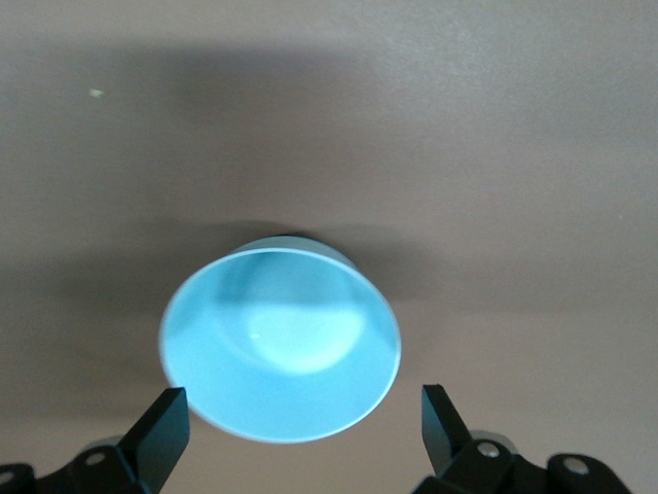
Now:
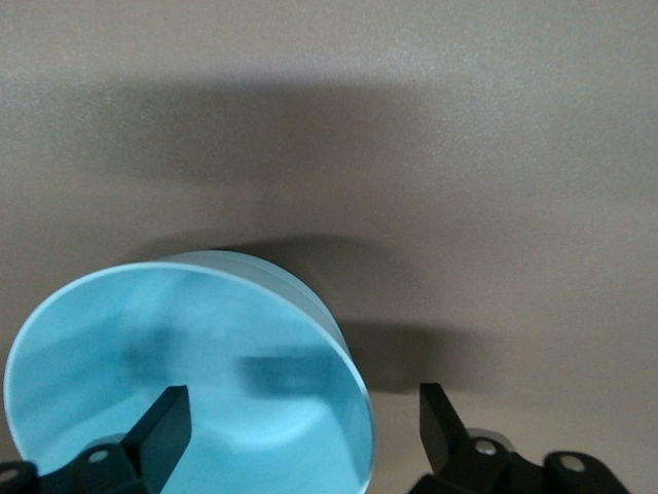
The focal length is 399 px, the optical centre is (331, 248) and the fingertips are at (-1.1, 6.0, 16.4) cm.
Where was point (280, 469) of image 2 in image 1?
[332, 380]
